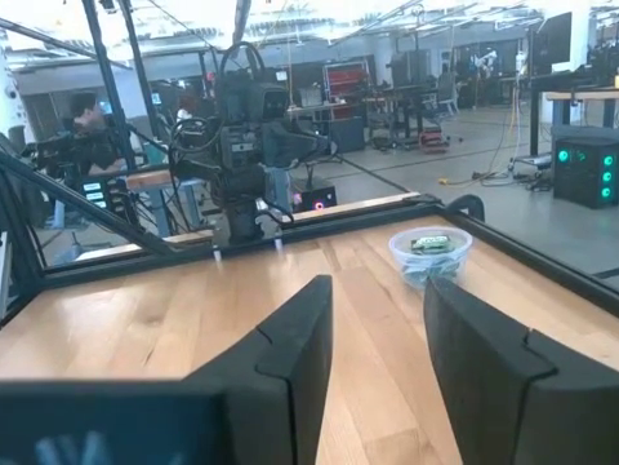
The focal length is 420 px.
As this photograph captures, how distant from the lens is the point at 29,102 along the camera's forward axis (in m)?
3.905

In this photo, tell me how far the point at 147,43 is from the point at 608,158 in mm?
3898

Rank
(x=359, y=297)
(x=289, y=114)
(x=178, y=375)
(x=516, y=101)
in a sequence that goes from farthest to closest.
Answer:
(x=516, y=101) > (x=289, y=114) > (x=359, y=297) > (x=178, y=375)

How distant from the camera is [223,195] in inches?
28.90

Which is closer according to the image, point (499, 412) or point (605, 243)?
point (499, 412)

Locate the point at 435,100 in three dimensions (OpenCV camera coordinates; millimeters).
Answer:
(1433, -1501, 4648)

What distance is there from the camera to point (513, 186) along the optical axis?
11.874 feet

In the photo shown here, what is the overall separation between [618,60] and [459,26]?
2016mm

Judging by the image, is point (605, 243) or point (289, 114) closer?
point (289, 114)

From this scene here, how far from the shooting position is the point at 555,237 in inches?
99.06

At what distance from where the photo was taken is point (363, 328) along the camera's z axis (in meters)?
0.457

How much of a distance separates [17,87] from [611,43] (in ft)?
15.953

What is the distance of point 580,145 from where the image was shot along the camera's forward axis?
290.2cm

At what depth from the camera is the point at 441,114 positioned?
15.447 feet

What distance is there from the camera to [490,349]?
0.232ft

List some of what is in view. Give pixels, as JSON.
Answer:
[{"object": "clear cup", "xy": [427, 269]}]

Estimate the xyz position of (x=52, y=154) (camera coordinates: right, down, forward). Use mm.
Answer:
(-1176, -359, 2014)

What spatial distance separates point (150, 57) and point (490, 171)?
10.943 ft
